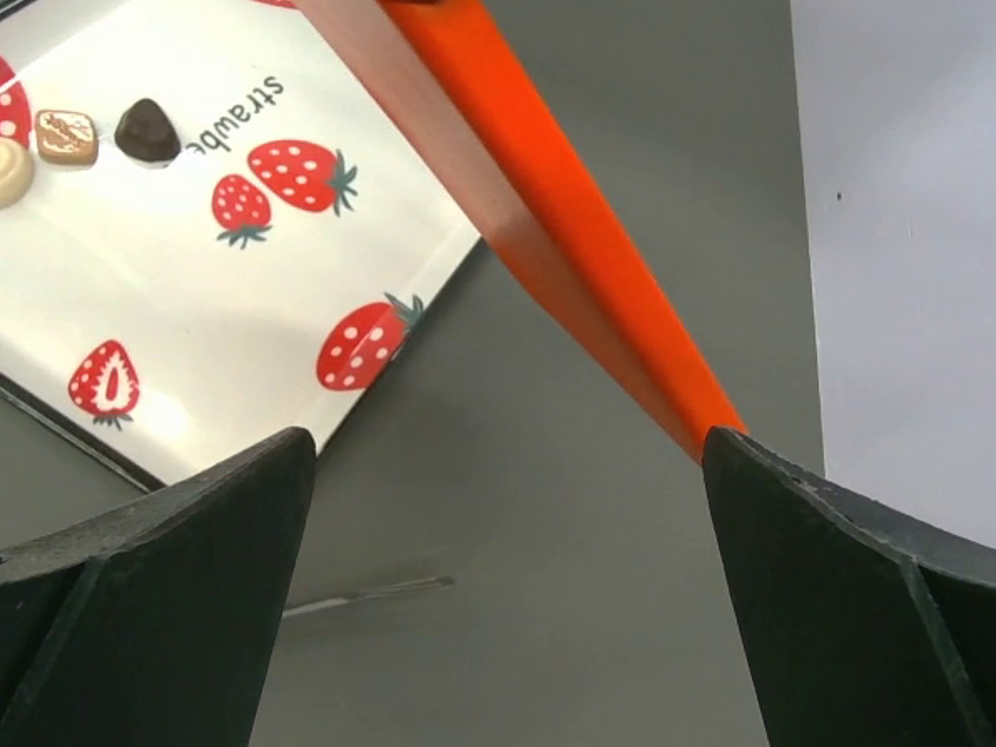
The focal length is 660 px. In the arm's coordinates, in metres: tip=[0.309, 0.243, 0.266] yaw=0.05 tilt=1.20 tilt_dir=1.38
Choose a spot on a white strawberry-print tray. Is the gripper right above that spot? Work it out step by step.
White strawberry-print tray: at (198, 304)
Spot straight below the gripper: (269, 495)
Error right in the image ≈ -0.048 m
Error up in the image ≈ 0.100 m
Image right, in the arm's axes = (cos(yaw), sin(yaw)) = (cos(0.05), sin(0.05)) = (0.999, 0.050)
Image up, in the arm's axes = (-sin(yaw), cos(yaw)) = (-0.050, 0.999)
Move = error right · image right + error up · image up = -0.048 · (0.999, 0.050) + 0.100 · (-0.050, 0.999) = (-0.053, 0.098) m
Goal = tip + move = (0.309, 0.243) + (-0.053, 0.098) = (0.256, 0.341) m
Length of the move = √((-0.053)² + 0.098²) = 0.111 m
Lined up (within 0.02 m)? 0.111 ≥ 0.02, so no
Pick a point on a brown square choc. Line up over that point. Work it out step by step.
Brown square choc: at (67, 141)
Spot straight below the gripper: (269, 495)
Error right in the image ≈ -0.119 m
Error up in the image ≈ 0.172 m
Image right, in the arm's axes = (cos(yaw), sin(yaw)) = (cos(0.05), sin(0.05)) = (0.999, 0.050)
Image up, in the arm's axes = (-sin(yaw), cos(yaw)) = (-0.050, 0.999)
Move = error right · image right + error up · image up = -0.119 · (0.999, 0.050) + 0.172 · (-0.050, 0.999) = (-0.127, 0.166) m
Goal = tip + move = (0.309, 0.243) + (-0.127, 0.166) = (0.182, 0.409) m
Length of the move = √((-0.127)² + 0.166²) = 0.209 m
Lined up already (within 0.02 m)? 0.209 ≥ 0.02, so no
